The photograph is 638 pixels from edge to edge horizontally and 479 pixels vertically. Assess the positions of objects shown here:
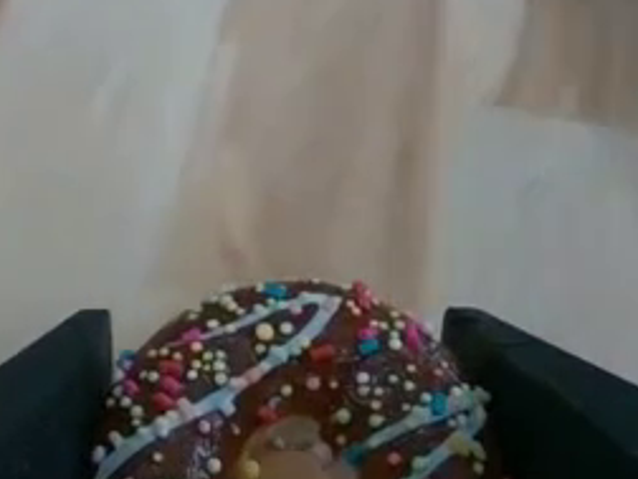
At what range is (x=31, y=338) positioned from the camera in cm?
12.3

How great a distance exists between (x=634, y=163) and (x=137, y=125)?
89 millimetres

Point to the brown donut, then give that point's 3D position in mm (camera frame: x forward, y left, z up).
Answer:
(294,477), at (87, 3, -25)

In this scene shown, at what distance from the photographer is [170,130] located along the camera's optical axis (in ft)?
0.48

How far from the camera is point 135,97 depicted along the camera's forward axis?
0.15 m

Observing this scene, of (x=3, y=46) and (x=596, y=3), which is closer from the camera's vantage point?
(x=3, y=46)

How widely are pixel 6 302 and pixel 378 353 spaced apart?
6.4cm

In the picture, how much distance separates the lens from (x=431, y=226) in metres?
0.14

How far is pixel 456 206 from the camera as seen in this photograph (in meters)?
0.14

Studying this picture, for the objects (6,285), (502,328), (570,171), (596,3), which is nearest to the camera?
(502,328)

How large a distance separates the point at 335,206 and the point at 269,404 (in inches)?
2.26

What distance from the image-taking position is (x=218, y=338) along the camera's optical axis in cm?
9.3

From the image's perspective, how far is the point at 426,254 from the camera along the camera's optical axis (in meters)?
0.14

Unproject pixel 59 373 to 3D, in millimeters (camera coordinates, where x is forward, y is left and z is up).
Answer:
(82, 27, -14)

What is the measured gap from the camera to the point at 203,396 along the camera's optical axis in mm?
89

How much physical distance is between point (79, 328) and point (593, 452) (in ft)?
0.18

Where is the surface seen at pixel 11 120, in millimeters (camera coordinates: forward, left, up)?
(144, 56, 22)

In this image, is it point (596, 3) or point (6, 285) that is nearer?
point (6, 285)
